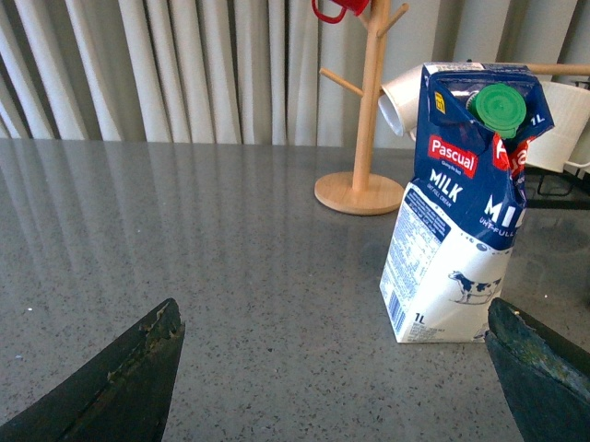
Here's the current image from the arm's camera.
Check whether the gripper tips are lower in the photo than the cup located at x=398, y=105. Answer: Yes.
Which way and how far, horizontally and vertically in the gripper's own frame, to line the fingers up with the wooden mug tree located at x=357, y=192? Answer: 78 millimetres right, 144 millimetres down.
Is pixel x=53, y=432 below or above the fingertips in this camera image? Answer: Below.
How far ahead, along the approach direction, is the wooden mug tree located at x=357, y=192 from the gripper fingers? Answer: 385 millimetres.
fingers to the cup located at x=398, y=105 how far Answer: 384 millimetres.
